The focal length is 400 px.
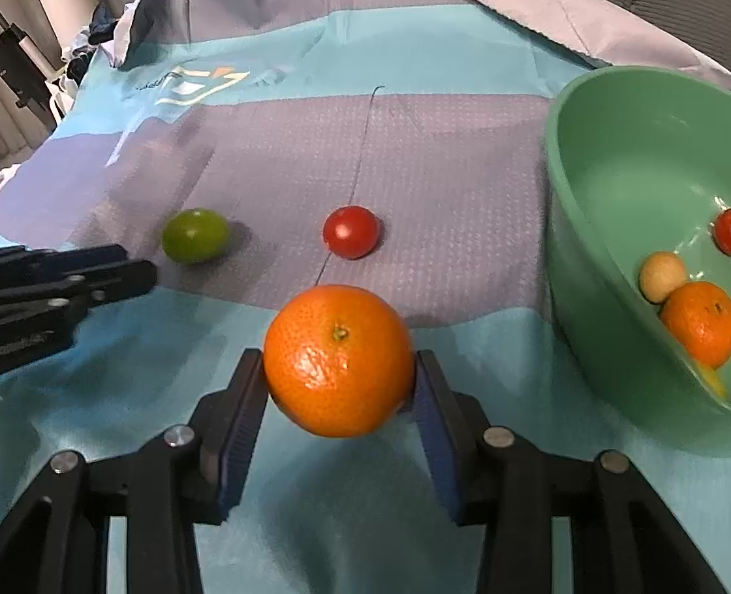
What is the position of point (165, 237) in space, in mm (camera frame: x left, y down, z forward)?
(119, -34, 215)

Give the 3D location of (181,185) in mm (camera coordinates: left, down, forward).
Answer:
(134, -80, 261)

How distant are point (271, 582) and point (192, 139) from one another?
0.30 metres

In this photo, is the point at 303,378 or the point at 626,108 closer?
the point at 303,378

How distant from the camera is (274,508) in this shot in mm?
127

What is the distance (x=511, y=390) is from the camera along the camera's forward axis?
13.3cm

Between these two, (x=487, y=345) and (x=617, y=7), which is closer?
(x=487, y=345)

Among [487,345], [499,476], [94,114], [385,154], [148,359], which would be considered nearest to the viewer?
[499,476]

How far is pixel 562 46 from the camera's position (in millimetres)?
312

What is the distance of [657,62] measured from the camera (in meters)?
0.26

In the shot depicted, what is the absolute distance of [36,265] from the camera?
0.16 meters

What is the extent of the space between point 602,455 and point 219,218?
0.717 feet

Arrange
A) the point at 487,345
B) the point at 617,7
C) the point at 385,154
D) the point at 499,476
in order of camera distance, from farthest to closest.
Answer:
the point at 617,7, the point at 385,154, the point at 487,345, the point at 499,476

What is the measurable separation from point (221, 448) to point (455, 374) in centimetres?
10.2

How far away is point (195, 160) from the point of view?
0.888ft

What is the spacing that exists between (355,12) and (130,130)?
0.30m

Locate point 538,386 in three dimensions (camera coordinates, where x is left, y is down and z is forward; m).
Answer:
(-0.063, 0.033, 0.134)

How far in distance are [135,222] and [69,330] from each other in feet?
0.49

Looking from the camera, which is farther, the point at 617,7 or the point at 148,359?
the point at 617,7

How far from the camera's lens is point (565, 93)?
14.3cm

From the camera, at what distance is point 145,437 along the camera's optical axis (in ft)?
0.54

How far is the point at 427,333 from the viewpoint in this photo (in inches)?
6.79

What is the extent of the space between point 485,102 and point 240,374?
8.96 inches
